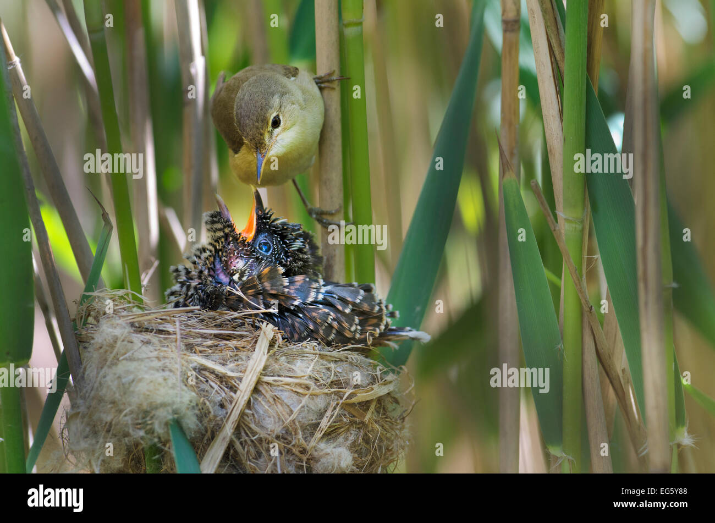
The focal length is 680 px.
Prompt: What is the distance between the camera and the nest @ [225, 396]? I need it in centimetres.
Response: 20.7cm

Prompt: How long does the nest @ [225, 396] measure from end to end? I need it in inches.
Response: 3.9in

